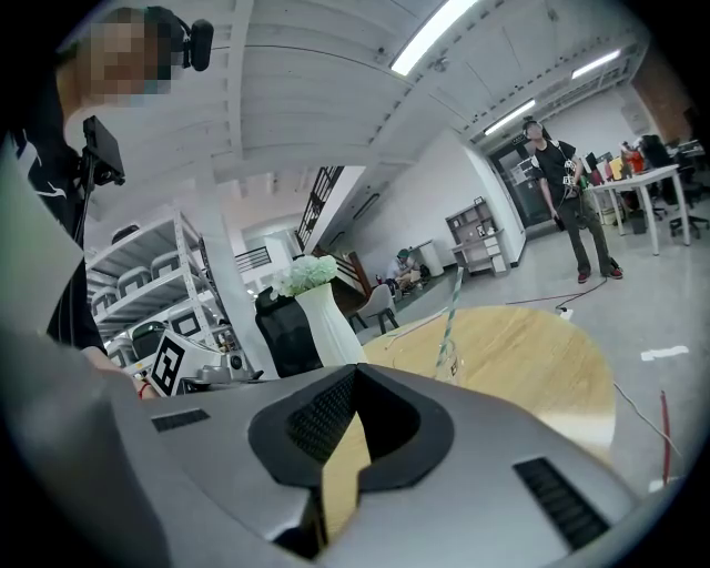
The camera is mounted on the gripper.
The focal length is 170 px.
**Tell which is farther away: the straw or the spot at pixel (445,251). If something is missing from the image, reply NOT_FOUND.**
The spot at pixel (445,251)

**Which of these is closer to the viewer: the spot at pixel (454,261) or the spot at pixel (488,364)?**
The spot at pixel (488,364)

